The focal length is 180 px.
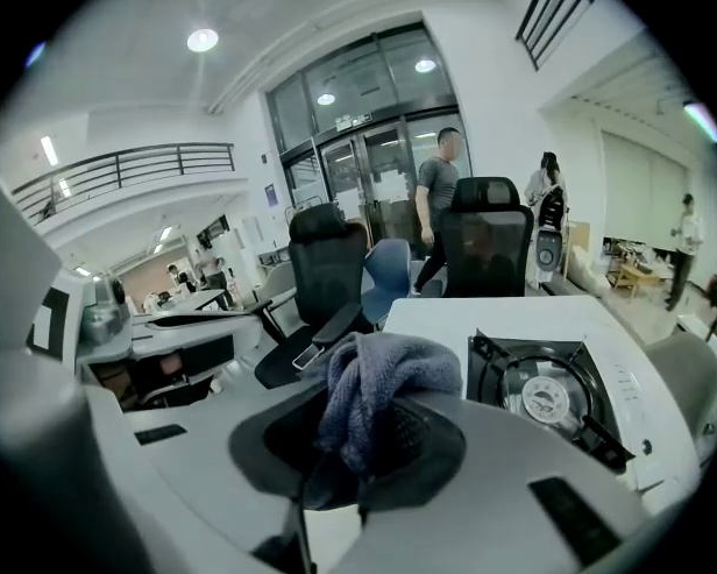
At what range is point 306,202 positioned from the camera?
319.3 centimetres

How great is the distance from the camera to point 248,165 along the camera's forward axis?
121.48 inches

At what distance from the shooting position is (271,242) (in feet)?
12.570

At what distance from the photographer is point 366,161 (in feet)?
8.829

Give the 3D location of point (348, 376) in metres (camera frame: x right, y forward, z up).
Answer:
(-0.005, 0.080, -0.044)

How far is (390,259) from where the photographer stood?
1.255m

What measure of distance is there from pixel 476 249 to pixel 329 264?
776 millimetres

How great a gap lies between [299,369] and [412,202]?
298.1 centimetres

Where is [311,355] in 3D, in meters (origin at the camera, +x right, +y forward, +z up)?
(-0.237, 0.834, -0.347)

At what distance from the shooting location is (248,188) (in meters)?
3.362

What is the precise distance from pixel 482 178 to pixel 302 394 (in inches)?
42.86

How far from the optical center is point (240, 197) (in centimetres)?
354.5

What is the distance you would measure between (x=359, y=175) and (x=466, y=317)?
320.7 cm

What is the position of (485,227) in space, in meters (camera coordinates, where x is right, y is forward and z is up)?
(0.650, 0.769, 0.306)

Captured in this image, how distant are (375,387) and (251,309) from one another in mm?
935

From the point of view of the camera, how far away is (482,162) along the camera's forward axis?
190.6 centimetres

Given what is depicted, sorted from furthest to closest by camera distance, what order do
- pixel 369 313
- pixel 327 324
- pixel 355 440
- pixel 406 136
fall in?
pixel 406 136 > pixel 369 313 > pixel 327 324 > pixel 355 440

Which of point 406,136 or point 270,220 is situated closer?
point 406,136

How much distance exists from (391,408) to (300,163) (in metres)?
4.201

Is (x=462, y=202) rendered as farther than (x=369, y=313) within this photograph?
No

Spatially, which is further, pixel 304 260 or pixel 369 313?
pixel 369 313

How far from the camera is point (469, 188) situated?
0.747 metres

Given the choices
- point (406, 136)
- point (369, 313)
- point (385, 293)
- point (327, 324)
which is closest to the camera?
point (327, 324)
